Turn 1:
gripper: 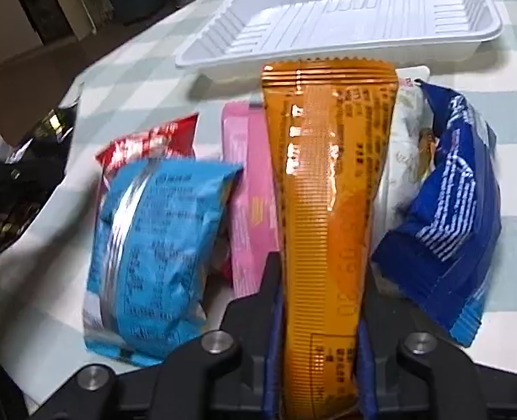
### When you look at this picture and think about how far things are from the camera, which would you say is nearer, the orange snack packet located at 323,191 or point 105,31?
The orange snack packet located at 323,191.

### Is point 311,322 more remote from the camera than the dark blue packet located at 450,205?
No.

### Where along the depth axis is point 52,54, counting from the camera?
Roughly 2.784 meters.

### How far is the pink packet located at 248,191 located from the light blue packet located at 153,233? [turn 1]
Roughly 0.046 meters.

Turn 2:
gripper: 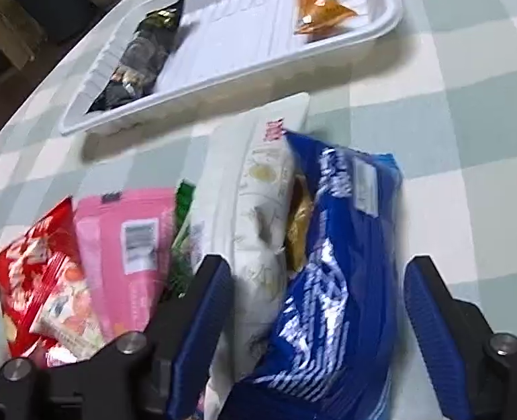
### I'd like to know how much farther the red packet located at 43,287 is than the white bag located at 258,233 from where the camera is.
Roughly 0.047 meters.

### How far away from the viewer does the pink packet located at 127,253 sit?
Roughly 0.162 meters.

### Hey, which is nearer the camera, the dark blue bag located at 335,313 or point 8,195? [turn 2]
The dark blue bag located at 335,313.

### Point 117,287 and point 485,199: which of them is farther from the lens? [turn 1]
Point 117,287.

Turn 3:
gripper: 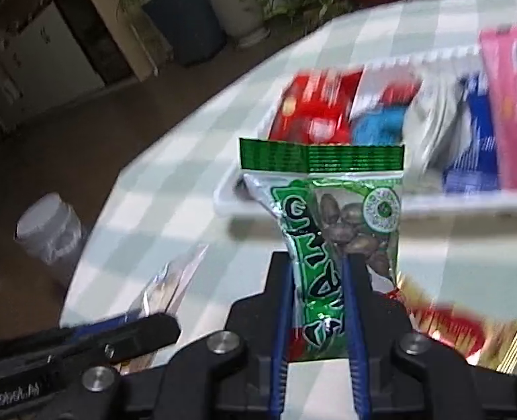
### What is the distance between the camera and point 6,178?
Roughly 3.261 meters.

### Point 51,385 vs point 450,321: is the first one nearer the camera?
Yes.

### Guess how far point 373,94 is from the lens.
Roughly 0.381 meters.

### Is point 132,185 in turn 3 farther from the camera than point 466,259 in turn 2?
Yes.

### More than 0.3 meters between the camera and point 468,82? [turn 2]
No.

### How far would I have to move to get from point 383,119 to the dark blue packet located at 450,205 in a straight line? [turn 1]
Roughly 0.067 meters.

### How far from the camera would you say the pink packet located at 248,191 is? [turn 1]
Roughly 0.180 meters.

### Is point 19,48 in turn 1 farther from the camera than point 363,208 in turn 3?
Yes.

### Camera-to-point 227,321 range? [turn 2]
Roughly 0.126 meters.

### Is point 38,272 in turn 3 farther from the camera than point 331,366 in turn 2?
Yes.

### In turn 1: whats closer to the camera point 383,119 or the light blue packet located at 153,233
Point 383,119.

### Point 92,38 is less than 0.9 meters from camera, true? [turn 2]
Yes.

